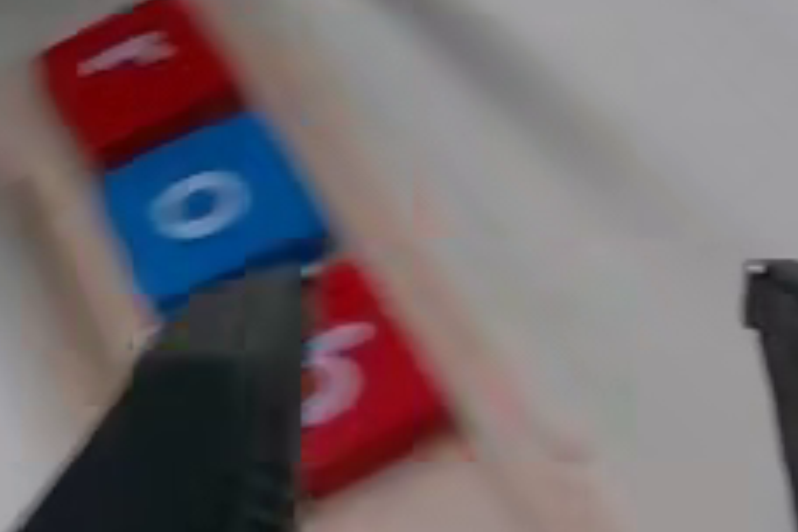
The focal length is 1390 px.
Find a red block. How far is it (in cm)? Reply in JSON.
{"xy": [138, 78], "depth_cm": 23.1}
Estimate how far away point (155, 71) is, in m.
0.232
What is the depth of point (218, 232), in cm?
21.1
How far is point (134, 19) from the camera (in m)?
0.242
